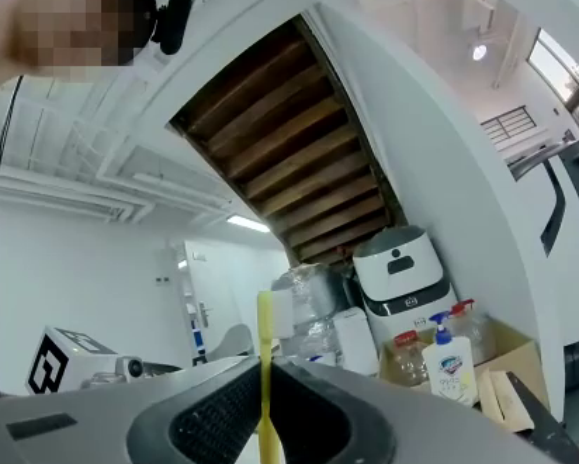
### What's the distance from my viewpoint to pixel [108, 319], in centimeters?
153.0 centimeters

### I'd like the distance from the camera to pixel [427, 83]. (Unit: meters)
0.661 meters

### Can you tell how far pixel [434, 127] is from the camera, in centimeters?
74.7 centimeters

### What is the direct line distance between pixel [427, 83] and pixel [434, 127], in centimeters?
17.3 centimeters

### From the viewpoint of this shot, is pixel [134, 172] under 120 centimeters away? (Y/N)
N

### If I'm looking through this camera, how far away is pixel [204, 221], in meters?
3.067 meters

